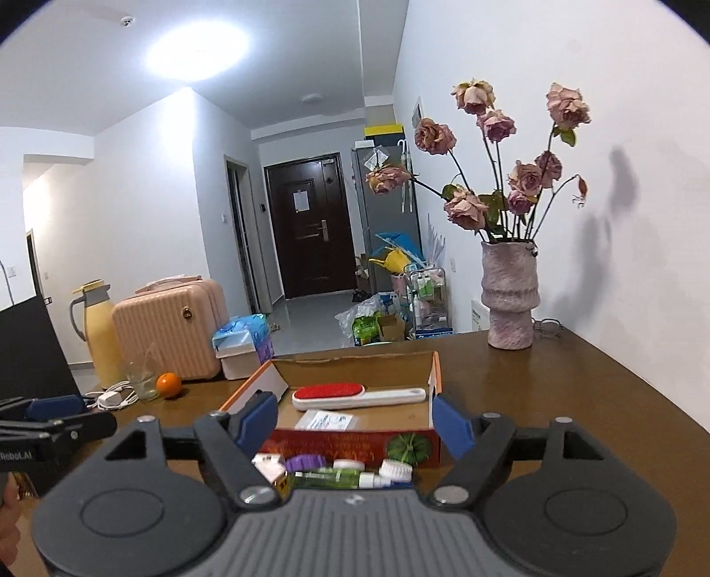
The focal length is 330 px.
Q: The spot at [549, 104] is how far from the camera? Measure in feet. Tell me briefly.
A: Its depth is about 1.3 feet.
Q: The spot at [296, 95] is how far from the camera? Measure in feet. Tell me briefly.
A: About 10.6 feet from the camera.
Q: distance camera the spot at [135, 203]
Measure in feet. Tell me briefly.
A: 8.5 feet, roughly.
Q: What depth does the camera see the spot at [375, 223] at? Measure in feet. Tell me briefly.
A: Somewhere near 10.2 feet.
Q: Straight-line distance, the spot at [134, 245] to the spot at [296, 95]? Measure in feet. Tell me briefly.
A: Close to 8.2 feet.
